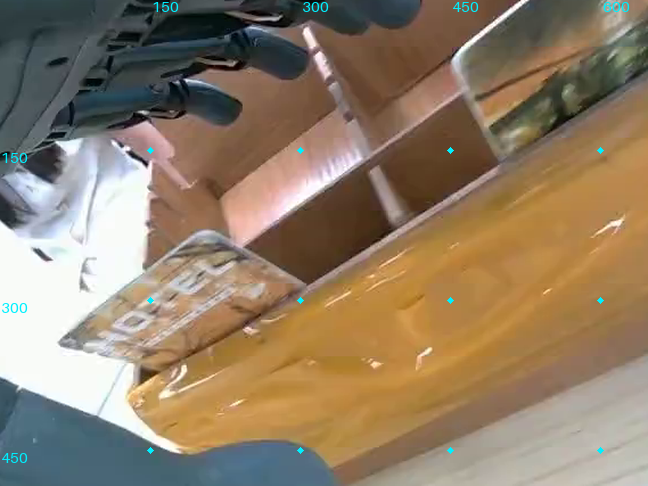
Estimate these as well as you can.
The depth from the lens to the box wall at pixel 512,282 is 12 cm.
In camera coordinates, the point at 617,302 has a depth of 13 cm.
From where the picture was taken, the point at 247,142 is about 26 cm away.
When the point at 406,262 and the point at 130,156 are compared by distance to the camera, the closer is the point at 406,262.
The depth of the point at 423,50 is 22 cm.
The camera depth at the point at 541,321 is 13 cm.
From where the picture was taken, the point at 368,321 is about 13 cm away.
